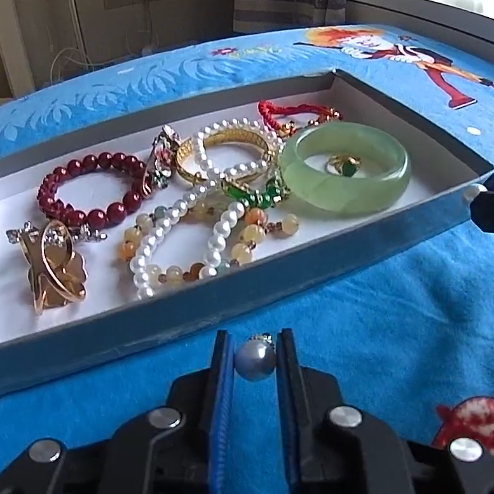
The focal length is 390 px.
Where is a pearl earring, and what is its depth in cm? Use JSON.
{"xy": [253, 358], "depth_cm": 12.1}
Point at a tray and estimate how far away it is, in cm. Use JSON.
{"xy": [105, 346], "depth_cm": 14.3}
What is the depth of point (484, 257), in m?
0.184
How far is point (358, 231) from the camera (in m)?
0.163
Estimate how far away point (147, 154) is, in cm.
26.9
